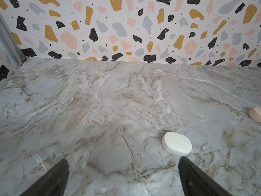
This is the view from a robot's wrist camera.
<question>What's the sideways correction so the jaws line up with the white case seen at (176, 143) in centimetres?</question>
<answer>Roughly 11.7 cm to the right.</answer>
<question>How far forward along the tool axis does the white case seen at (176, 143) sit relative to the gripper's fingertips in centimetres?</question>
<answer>It's 11.3 cm.</answer>
